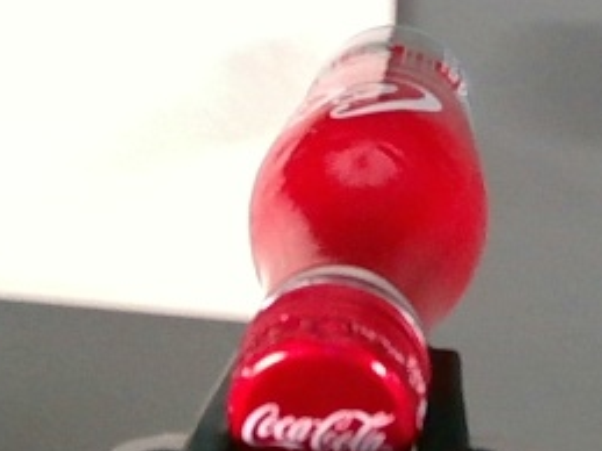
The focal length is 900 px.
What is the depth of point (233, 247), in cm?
45.0
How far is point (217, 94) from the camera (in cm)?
42.7
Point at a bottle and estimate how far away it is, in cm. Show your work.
Position in the image: (368, 191)
Edge pixels: (254, 253), (471, 279)
Apparent span = √((471 - 254)² + (279 - 253)²) = 219 px
Real span ≈ 4.3 cm
Depth = focal length · real span / apparent span = 900 · 4.3 / 219 = 17.7 cm
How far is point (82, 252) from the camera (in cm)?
46.1
